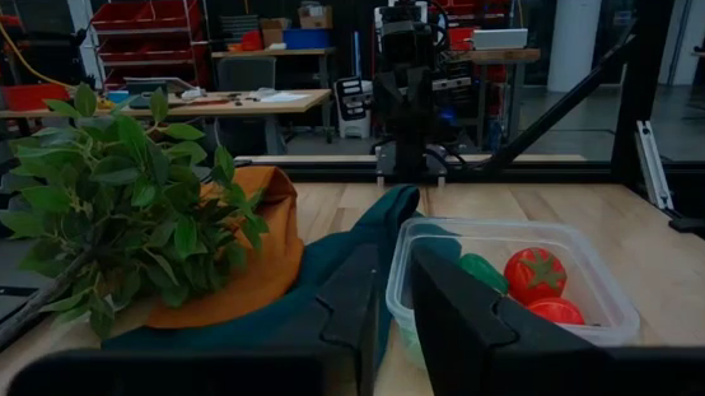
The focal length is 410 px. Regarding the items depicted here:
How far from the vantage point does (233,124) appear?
2581 mm

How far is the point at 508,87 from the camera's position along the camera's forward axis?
252.9 centimetres

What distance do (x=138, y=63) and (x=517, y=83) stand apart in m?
4.168

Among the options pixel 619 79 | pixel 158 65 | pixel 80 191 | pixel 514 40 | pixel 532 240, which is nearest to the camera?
pixel 80 191

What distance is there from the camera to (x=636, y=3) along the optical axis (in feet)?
1.962

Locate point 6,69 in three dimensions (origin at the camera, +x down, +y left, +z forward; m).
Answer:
(-0.862, 2.317, 2.762)

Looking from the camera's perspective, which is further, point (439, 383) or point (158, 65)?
point (158, 65)

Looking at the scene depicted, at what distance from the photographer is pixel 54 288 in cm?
36.3

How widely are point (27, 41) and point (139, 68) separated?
1.893 m

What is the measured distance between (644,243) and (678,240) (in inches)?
1.92

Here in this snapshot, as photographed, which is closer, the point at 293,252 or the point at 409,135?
the point at 293,252

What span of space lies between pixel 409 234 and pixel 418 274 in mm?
321

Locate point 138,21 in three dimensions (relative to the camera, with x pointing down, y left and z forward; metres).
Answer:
(-1.943, 2.356, 4.513)

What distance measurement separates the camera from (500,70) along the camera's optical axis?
9.914ft

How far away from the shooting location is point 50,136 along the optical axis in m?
0.392

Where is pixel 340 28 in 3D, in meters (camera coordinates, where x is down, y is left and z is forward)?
(-1.881, 0.135, 4.566)

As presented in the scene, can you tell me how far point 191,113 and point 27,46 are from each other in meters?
1.611

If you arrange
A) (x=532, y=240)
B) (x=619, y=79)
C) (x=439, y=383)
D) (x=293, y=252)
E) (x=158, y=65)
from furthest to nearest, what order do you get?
1. (x=158, y=65)
2. (x=619, y=79)
3. (x=293, y=252)
4. (x=532, y=240)
5. (x=439, y=383)

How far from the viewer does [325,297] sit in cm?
7.5

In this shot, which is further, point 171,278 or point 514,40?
point 514,40

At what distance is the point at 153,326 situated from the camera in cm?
37.5

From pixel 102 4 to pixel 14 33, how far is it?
6.738ft

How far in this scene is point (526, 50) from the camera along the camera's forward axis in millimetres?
2085
